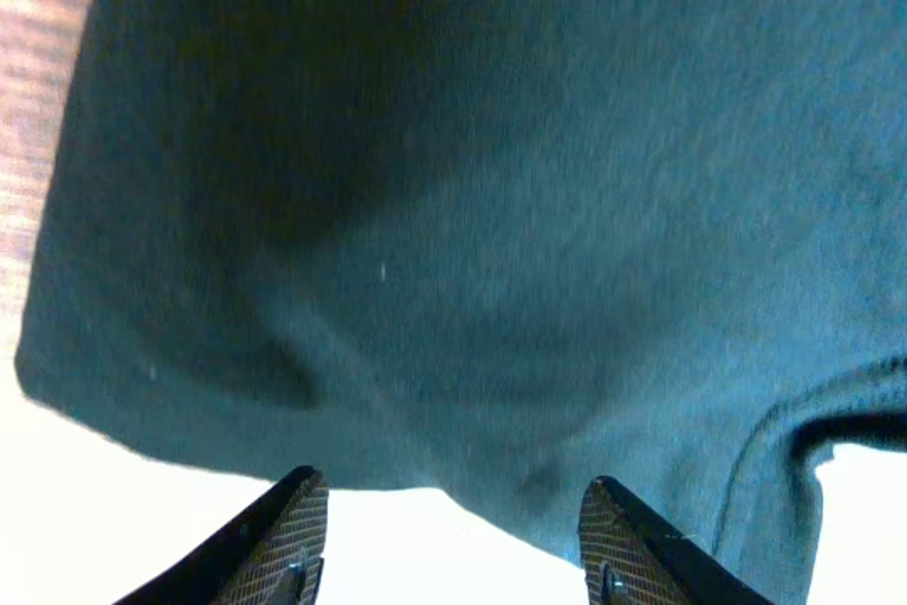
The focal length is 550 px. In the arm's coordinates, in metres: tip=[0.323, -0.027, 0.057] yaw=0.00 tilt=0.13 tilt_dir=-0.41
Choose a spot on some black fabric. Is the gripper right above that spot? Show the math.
Black fabric: at (496, 251)
Where the gripper would land: (430, 328)
Error right in the image ≈ 0.017 m
Error up in the image ≈ 0.022 m
Image right, in the arm's axes = (cos(yaw), sin(yaw)) = (cos(0.00), sin(0.00)) = (1.000, 0.000)
Image up, in the arm's axes = (-sin(yaw), cos(yaw)) = (0.000, 1.000)
Move = error right · image right + error up · image up = 0.017 · (1.000, 0.000) + 0.022 · (0.000, 1.000) = (0.017, 0.022) m
New position = tip + move = (0.323, -0.027) + (0.017, 0.022) = (0.340, -0.005) m
Distance to move = √(0.017² + 0.022²) = 0.028 m
Lined up (within 0.02 m)? 0.028 ≥ 0.02, so no
